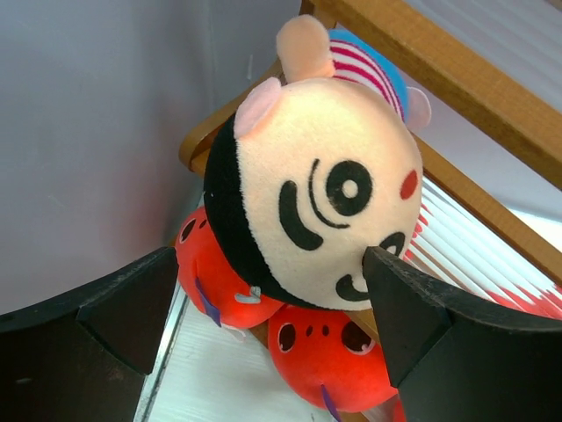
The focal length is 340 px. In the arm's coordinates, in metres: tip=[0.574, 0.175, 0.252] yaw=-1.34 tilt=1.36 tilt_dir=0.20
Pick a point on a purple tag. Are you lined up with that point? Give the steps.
Purple tag: pixel (212, 309)
Going straight down, the gripper lands at: (270, 253)
Offset right in the image ≈ -0.031 m
Offset up in the image ≈ -0.001 m
Image right, in the arm's axes = (cos(yaw), sin(yaw)) = (cos(-1.34), sin(-1.34)) = (0.229, -0.973)
Image up, in the arm's axes = (-sin(yaw), cos(yaw)) = (0.973, 0.229)
Move = offset right × image right + offset up × image up = -0.031 × (0.229, -0.973) + (-0.001) × (0.973, 0.229) = (-0.008, 0.030) m
Goal = tip + move = (0.574, 0.175) + (-0.008, 0.030) = (0.566, 0.205) m
Length of the move = √((-0.008)² + 0.030²) = 0.031 m
Lined up (within 0.02 m)? 0.031 ≥ 0.02, so no
